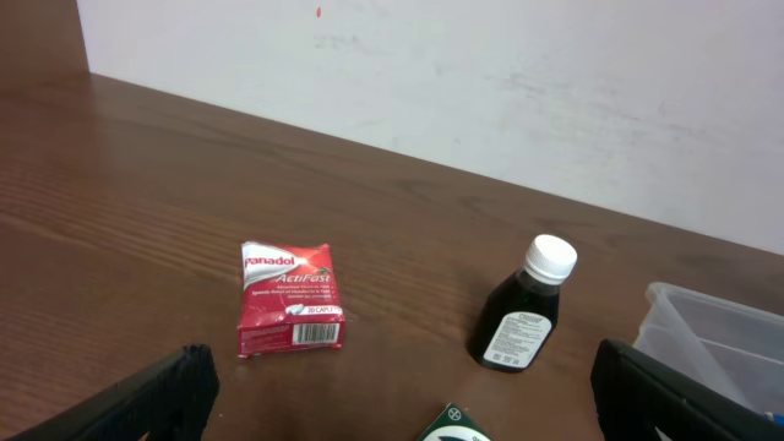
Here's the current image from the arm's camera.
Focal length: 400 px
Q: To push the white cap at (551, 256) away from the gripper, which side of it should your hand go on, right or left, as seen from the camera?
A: left
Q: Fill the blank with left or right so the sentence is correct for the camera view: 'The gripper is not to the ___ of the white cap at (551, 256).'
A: right
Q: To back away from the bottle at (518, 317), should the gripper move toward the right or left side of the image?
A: left
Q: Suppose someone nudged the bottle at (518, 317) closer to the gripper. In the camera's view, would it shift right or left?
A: left
